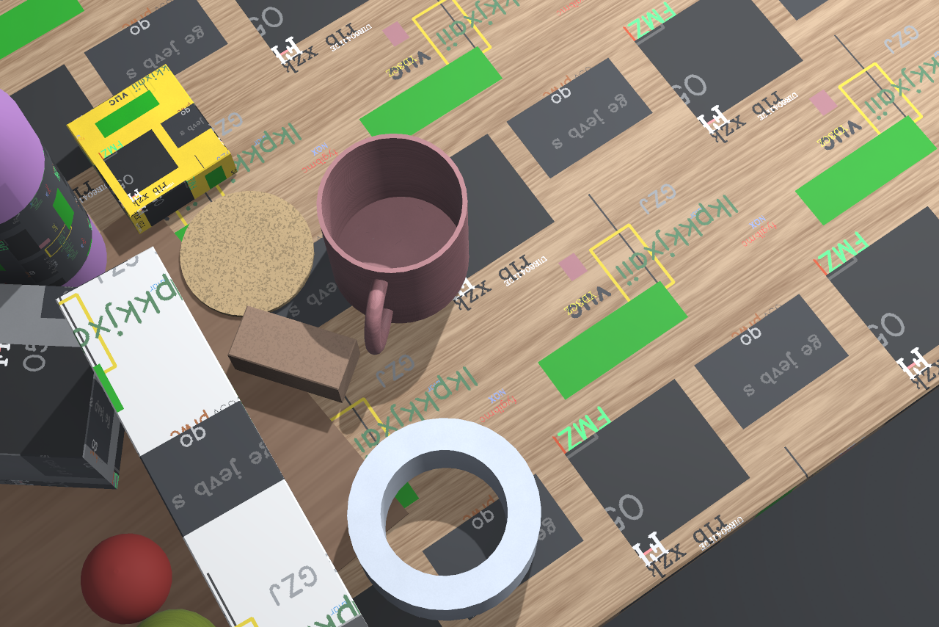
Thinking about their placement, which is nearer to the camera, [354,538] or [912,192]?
[354,538]

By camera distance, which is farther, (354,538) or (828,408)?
(828,408)

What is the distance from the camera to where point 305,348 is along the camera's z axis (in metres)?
0.945

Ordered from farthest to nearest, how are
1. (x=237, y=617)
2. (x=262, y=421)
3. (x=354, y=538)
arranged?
1. (x=262, y=421)
2. (x=354, y=538)
3. (x=237, y=617)

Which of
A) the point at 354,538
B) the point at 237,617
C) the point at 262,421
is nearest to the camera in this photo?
the point at 237,617

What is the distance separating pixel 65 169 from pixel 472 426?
1.125 feet

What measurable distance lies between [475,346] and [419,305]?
0.161 ft

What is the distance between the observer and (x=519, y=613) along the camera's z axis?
924mm

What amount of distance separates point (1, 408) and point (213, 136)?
232mm

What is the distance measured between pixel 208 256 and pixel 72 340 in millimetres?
132

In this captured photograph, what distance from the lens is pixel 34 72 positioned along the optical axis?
1.048 metres

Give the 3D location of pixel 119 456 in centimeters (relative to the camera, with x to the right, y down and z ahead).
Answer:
(-22.2, 9.1, 95.2)

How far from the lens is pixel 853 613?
1.820m

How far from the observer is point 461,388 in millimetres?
971

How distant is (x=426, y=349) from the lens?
980 mm

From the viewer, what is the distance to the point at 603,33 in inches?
41.50

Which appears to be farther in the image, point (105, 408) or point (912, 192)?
point (912, 192)

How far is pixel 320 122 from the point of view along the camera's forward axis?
3.391 ft

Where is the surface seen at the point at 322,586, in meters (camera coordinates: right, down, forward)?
(-0.073, 0.136, 0.746)

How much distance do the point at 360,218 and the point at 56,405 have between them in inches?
9.50

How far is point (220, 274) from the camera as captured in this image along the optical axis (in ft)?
3.255

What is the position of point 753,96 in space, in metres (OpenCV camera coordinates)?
(0.196, -0.150, 1.037)

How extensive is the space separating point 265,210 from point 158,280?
215 millimetres
